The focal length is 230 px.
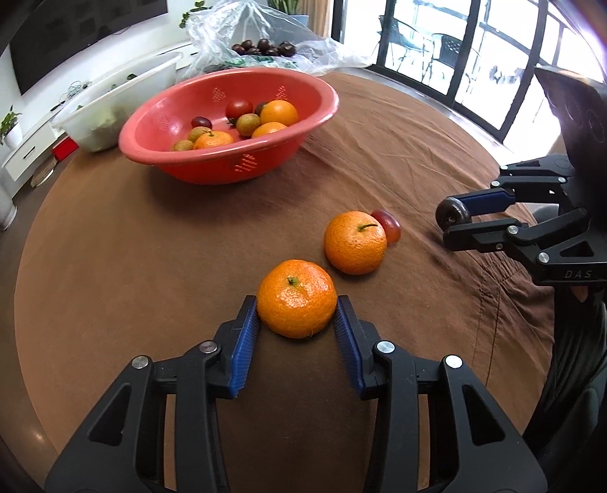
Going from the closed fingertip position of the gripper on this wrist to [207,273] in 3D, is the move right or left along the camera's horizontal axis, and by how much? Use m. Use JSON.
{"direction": "left", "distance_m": 0.056}

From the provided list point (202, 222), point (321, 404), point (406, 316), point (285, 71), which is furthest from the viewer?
point (285, 71)

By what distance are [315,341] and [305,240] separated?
6.7 centimetres

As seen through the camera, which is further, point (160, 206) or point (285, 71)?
point (285, 71)

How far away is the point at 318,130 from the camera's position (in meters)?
0.235

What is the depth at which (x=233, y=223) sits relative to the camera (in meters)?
0.163

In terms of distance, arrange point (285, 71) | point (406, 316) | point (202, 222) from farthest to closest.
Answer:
point (285, 71)
point (202, 222)
point (406, 316)

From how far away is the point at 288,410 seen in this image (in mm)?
99

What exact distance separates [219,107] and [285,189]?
15.4cm

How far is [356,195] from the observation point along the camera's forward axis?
0.595ft

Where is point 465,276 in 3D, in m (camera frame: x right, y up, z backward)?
(0.127, -0.025, -0.142)

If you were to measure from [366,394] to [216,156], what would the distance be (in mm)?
132

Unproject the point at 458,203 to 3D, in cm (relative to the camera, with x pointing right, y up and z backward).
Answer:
(10.8, 2.7, -12.7)

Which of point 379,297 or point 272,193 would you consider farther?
point 272,193

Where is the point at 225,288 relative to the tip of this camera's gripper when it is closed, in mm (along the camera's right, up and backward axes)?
(-43, 8, -6)

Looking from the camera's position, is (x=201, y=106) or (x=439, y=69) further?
(x=439, y=69)

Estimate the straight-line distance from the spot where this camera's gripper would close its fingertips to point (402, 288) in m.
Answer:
0.069

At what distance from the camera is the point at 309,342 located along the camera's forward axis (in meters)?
0.120

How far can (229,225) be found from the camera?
162 mm

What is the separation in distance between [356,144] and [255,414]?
9.61 inches

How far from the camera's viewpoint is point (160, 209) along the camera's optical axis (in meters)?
0.170

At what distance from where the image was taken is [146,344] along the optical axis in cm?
11.2

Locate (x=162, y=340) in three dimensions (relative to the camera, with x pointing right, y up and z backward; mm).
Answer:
(-80, -58, -115)

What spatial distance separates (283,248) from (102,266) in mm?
148

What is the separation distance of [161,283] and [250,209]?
8.3 cm

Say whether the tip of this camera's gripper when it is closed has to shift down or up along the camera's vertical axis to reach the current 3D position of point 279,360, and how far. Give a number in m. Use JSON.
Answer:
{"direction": "down", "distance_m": 0.028}

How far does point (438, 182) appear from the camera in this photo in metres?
0.198
